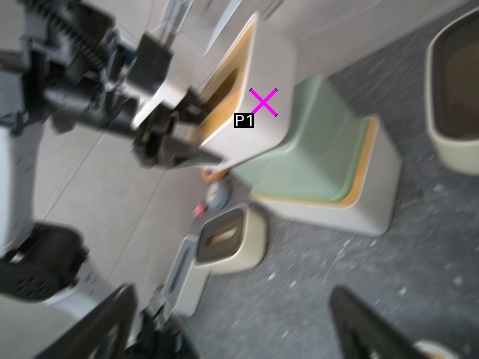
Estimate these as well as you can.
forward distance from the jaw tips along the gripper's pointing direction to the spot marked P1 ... 14.2 centimetres
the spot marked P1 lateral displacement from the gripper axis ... 2.5 centimetres right
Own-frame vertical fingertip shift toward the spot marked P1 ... Up
